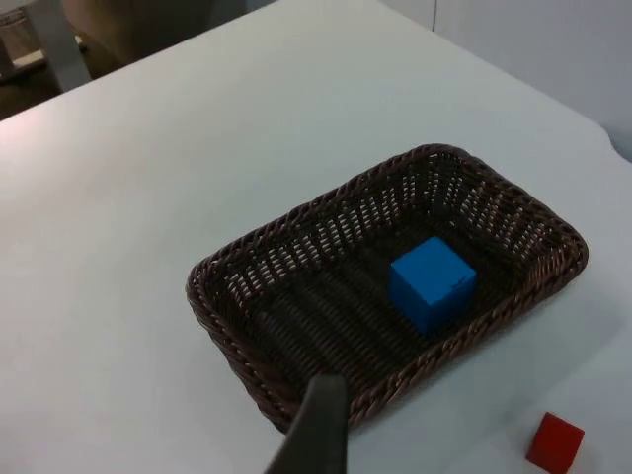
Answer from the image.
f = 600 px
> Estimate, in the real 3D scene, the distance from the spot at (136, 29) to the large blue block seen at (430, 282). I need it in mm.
1525 mm.
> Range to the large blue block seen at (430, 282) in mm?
479 mm.
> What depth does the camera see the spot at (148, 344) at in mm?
532 mm.
